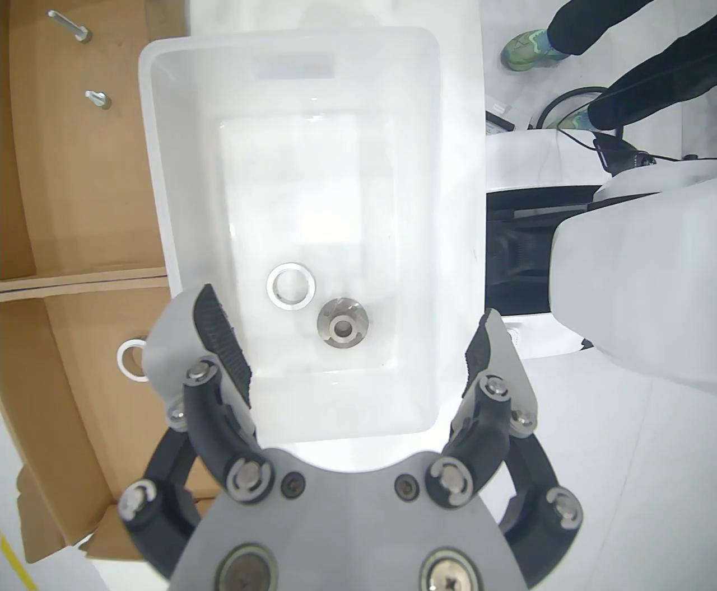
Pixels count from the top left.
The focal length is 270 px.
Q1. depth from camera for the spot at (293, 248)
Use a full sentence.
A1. The estimated depth of the spot at (293, 248) from the camera is 28.0 centimetres.

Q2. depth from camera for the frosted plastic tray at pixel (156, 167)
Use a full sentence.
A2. The estimated depth of the frosted plastic tray at pixel (156, 167) from the camera is 17.2 centimetres.

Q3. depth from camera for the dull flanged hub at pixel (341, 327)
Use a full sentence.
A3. The estimated depth of the dull flanged hub at pixel (341, 327) from the camera is 28.5 centimetres.

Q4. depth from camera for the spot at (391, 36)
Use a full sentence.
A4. The estimated depth of the spot at (391, 36) from the camera is 16.9 centimetres.

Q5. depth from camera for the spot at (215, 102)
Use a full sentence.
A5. The estimated depth of the spot at (215, 102) from the camera is 23.2 centimetres.

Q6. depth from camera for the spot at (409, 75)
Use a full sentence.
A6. The estimated depth of the spot at (409, 75) from the camera is 20.0 centimetres.

